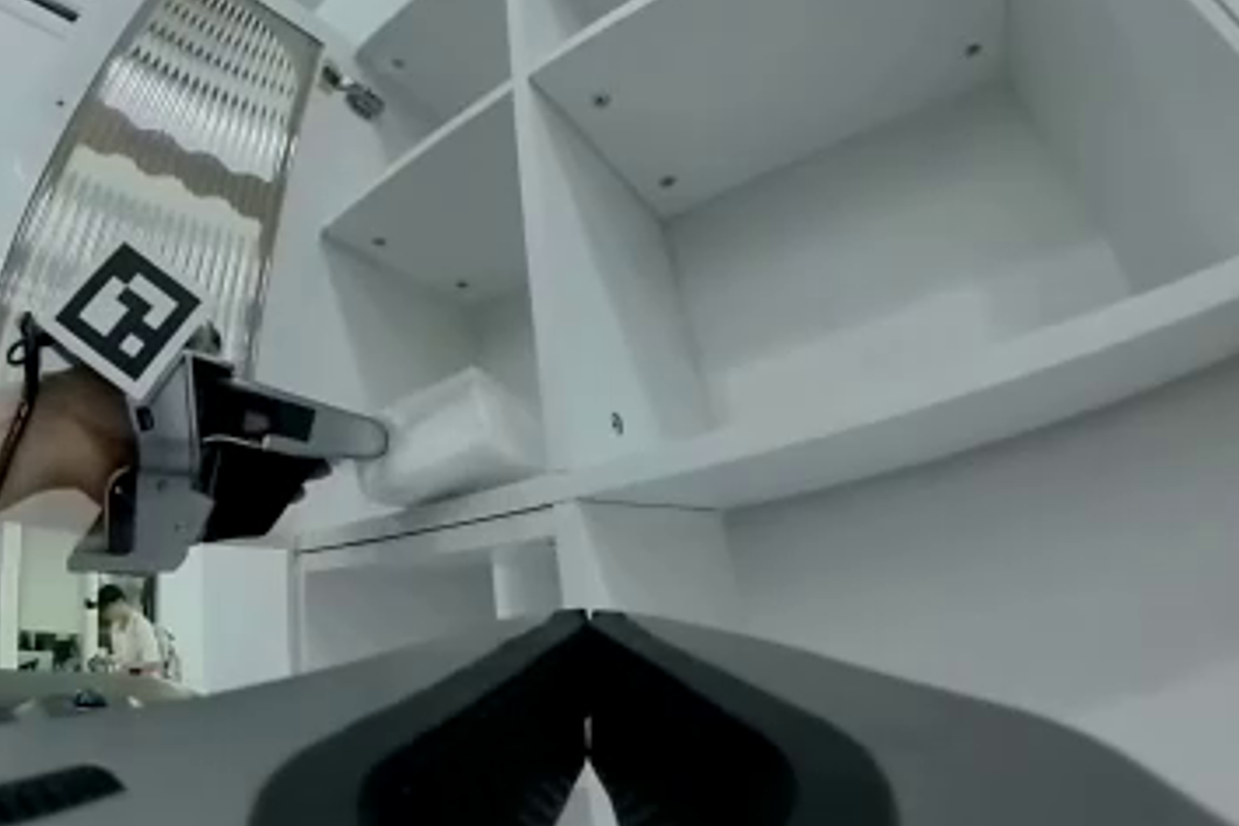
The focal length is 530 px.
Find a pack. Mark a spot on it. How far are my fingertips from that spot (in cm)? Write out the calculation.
Where the fingertips would meet: pixel (551, 613), depth ≈ 10.7 cm
Pack: pixel (453, 432), depth ≈ 28.3 cm
Forward = object depth − fingertip depth = 28.3 − 10.7 = 17.6 cm
Right of the fingertips ≈ -6.4 cm
Down from the fingertips ≈ -1.6 cm
Distance = √(forward² + right² + down²) = √(17.6² + (-6.4)² + (-1.6)²) = 18.8 cm
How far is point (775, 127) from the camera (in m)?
0.46
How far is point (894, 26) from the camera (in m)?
0.35
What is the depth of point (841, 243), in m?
0.46
